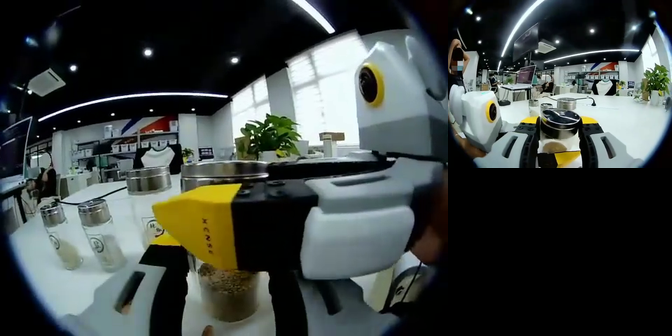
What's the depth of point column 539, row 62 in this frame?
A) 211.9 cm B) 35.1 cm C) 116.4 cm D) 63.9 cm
A) 211.9 cm
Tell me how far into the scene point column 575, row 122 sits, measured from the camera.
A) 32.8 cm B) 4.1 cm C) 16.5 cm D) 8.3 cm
D) 8.3 cm
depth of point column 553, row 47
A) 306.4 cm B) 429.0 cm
A) 306.4 cm
